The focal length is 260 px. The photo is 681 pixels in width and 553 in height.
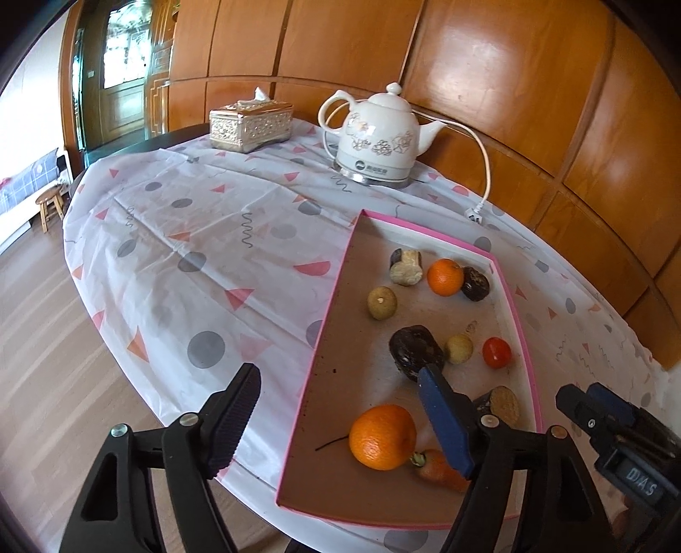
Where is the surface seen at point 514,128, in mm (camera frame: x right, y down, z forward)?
(354, -337, 354)

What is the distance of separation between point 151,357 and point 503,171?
64.5 centimetres

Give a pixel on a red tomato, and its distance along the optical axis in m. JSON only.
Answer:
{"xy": [496, 352], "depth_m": 0.202}

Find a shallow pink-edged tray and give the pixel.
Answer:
[328, 306]

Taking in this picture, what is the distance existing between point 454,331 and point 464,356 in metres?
0.043

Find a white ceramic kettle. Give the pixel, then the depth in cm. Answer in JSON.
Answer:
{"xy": [377, 138], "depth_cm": 38.0}

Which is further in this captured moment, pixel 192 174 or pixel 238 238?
pixel 192 174

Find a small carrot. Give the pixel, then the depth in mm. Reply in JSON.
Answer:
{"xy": [443, 470], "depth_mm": 128}

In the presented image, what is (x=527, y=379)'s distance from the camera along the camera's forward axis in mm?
182

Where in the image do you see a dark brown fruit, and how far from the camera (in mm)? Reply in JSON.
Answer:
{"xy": [416, 351], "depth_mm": 173}

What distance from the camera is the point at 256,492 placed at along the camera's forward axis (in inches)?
5.32

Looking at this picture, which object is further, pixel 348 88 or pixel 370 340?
pixel 348 88

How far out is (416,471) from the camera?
135 millimetres

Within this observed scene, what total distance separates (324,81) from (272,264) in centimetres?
57.9

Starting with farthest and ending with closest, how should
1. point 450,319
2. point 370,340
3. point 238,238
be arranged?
point 238,238, point 450,319, point 370,340

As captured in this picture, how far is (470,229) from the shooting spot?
0.358 metres

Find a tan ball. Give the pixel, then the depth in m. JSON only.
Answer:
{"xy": [459, 349], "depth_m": 0.198}

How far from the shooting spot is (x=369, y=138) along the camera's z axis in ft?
1.257

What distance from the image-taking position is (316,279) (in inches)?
9.87

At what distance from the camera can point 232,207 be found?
1.031ft

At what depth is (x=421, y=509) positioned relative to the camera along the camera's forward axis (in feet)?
0.403

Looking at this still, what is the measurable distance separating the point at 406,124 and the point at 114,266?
479mm

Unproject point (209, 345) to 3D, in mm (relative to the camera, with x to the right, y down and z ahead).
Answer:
(-99, 38, 181)
